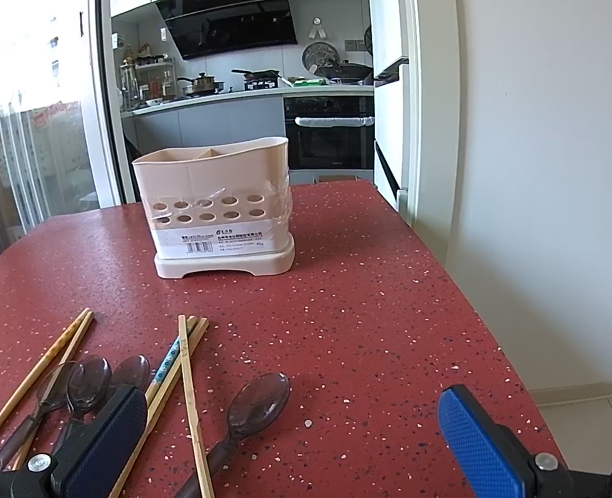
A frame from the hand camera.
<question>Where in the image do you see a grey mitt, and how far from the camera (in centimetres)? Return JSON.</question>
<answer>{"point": null, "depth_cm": null}</answer>
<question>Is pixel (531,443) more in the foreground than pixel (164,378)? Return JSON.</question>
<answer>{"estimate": true}</answer>
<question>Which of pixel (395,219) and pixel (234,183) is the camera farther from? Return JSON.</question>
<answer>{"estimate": "pixel (395,219)"}</answer>
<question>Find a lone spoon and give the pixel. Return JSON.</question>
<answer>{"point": [243, 422]}</answer>
